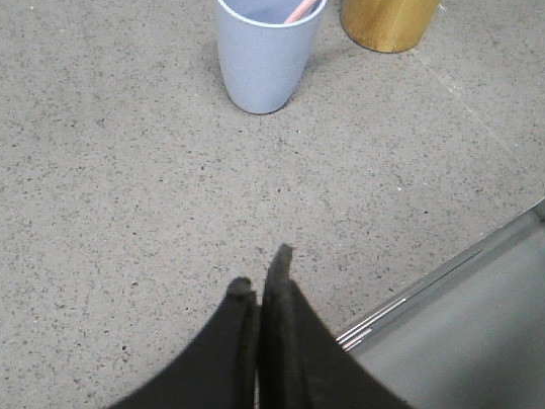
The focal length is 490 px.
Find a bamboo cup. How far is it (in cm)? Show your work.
Position in the image: (385, 13)
Endpoints: (341, 16), (431, 16)
Span in the image = 431 - 341 = 90 px
Real span ≈ 8.0 cm
Distance from the camera = focal length * real span / span in the image = 490 * 8.0 / 90 = 43.6 cm
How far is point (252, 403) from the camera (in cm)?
8.4
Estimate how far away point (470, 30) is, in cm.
49.2
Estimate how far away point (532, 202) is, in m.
0.40
